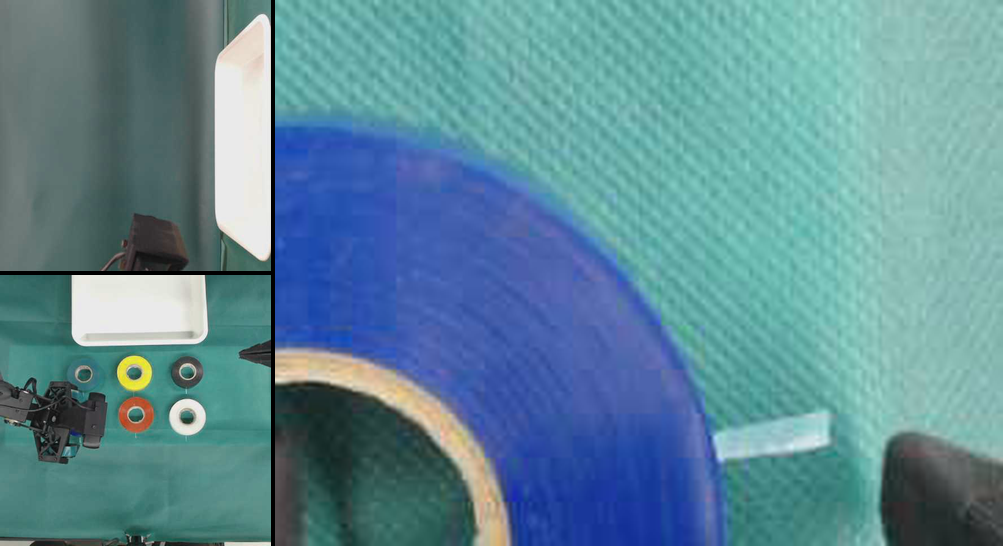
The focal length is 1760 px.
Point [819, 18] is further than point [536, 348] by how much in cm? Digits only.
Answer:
2.4
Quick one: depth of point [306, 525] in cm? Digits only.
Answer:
17.0
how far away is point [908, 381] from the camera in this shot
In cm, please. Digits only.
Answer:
18.1
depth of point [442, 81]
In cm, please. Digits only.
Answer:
16.9
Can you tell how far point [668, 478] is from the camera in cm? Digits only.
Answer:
15.2
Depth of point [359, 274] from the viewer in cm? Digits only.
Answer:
14.8
